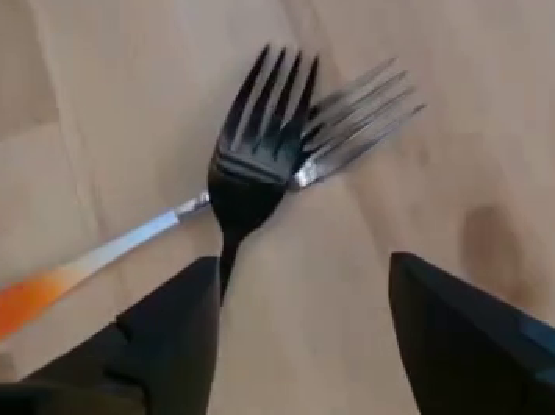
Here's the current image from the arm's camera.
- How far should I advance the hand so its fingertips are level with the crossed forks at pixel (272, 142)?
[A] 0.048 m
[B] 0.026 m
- A
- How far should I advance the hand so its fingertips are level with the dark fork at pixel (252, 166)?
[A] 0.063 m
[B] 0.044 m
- B
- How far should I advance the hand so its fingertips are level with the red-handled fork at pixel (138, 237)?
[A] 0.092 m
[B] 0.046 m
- B
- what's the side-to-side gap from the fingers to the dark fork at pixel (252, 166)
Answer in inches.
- 0.5 in to the left
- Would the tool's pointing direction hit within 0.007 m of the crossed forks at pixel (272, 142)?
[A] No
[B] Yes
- A
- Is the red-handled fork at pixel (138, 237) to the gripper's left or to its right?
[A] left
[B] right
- A
